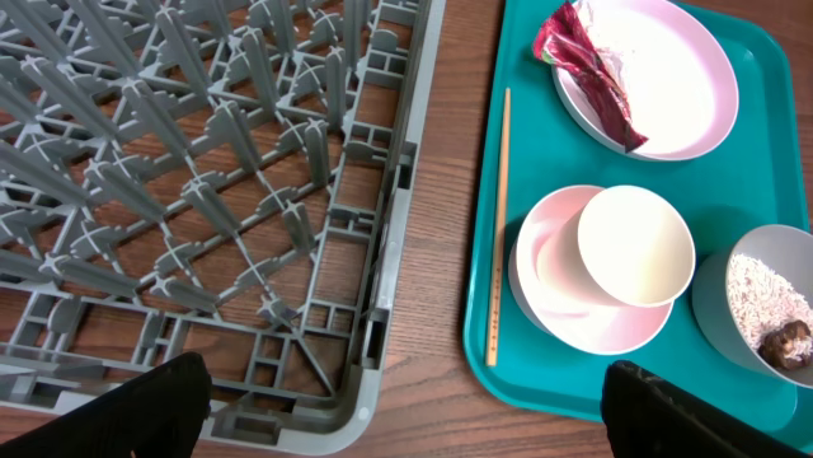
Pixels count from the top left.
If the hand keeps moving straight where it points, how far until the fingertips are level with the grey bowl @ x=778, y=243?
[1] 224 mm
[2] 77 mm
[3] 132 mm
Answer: [1] 224 mm
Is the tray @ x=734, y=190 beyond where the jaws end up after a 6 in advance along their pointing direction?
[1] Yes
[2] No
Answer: [1] Yes
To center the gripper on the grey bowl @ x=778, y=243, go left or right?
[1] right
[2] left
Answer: [1] right
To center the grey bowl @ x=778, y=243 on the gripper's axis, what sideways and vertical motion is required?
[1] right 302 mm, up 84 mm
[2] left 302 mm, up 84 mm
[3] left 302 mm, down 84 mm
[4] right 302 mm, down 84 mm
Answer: [4] right 302 mm, down 84 mm
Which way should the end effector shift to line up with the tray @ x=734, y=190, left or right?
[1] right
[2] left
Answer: [1] right
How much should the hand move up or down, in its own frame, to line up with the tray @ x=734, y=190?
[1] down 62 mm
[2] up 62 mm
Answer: [1] down 62 mm
